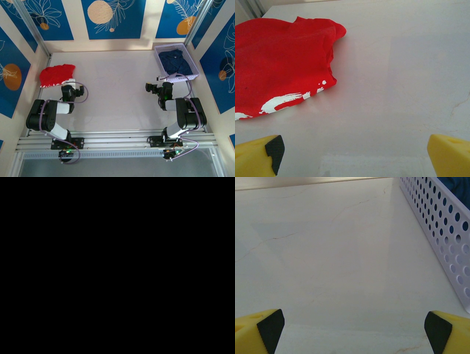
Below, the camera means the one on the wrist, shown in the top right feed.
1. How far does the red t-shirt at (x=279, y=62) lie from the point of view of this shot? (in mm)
170 millimeters
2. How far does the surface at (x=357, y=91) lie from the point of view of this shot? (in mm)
190 millimeters
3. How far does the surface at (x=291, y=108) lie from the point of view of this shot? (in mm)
184 millimeters
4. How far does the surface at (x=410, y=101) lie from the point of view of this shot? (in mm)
173 millimeters
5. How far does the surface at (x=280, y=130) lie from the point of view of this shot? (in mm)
166 millimeters
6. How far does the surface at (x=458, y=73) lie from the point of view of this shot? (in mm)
193 millimeters
